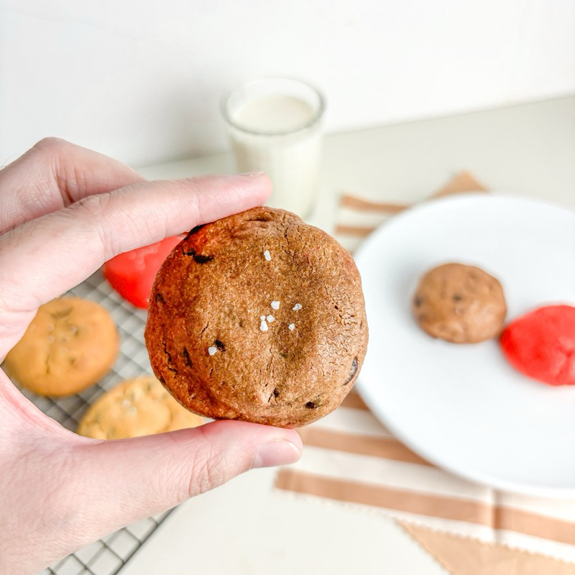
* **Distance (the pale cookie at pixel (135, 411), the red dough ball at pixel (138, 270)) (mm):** 67
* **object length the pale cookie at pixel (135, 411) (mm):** 57
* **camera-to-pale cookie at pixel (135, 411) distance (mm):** 371
